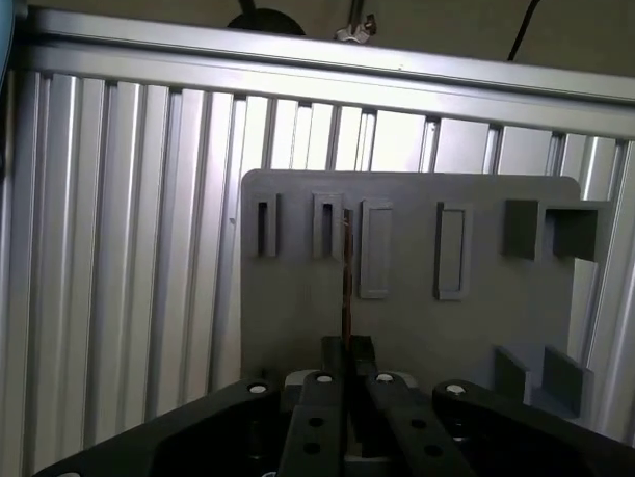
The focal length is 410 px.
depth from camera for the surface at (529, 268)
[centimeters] about 25.3 cm
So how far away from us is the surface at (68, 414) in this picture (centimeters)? about 26.7 cm
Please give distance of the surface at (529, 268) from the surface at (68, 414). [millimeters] about 312 mm
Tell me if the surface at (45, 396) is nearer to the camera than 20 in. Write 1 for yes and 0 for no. 1
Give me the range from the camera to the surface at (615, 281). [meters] about 0.262 m
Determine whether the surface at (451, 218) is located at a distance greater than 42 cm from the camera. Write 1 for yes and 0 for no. 0
